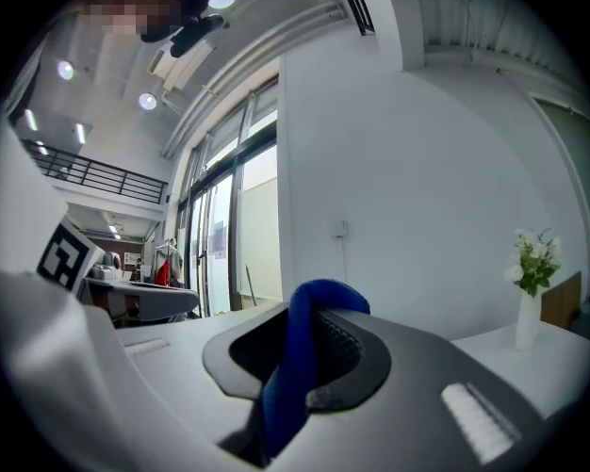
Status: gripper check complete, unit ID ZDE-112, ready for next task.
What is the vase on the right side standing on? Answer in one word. Table
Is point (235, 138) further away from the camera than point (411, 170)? Yes.
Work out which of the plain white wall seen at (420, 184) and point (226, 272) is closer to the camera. It looks like the plain white wall seen at (420, 184) is nearer.
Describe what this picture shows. A fisheye view of a bright, high-ceilinged room with a blue object in a dark-rimmed opening in front, flowers on the right, and tall windows and a railing on the left.
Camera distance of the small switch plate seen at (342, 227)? 0.67 m or so.
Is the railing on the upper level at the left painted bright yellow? No, the railing is black.
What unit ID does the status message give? ZDE-112
